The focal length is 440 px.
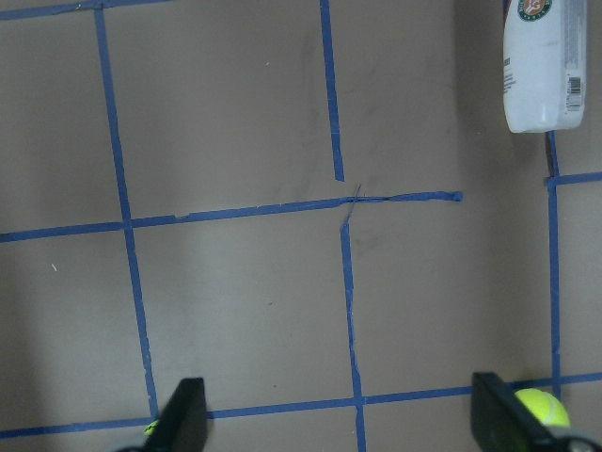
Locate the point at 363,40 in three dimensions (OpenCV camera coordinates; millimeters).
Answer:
(66, -201, 476)

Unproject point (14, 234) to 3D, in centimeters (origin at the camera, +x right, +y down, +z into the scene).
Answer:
(-32.9, 0.9, 49.8)

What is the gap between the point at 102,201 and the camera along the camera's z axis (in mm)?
494

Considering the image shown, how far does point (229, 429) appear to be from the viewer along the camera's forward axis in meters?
0.532

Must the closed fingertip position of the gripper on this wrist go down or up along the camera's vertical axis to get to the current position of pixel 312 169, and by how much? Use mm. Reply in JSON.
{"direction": "up", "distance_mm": 121}

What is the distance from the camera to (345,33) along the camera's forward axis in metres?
0.475

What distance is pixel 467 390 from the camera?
0.527 meters

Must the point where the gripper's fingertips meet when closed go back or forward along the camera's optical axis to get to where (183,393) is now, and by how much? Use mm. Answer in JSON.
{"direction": "back", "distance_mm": 27}

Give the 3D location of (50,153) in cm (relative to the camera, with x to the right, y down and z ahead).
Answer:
(-28.1, -8.0, 48.6)

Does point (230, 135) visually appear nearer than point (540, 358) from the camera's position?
Yes

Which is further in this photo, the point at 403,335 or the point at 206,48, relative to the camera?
the point at 403,335

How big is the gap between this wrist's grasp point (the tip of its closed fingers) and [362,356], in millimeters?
379

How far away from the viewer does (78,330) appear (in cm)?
51.4

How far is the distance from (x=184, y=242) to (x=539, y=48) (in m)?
0.417

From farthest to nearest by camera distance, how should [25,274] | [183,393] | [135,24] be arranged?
[25,274] > [135,24] > [183,393]

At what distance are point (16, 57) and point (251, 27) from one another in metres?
0.259

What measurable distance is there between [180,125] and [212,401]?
0.326 m

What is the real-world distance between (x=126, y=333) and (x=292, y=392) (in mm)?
208

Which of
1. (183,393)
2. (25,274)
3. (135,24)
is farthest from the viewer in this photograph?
(25,274)

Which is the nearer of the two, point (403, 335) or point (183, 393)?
point (183, 393)

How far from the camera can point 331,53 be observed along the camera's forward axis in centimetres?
47.8

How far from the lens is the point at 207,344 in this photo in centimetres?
51.8

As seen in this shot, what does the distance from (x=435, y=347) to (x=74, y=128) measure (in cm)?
48.3

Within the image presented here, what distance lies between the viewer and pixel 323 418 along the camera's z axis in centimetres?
53.1

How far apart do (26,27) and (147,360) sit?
39.4cm

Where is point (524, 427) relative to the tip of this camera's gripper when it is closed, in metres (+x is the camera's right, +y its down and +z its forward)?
(0.045, -0.006, -0.049)

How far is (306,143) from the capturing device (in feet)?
1.606
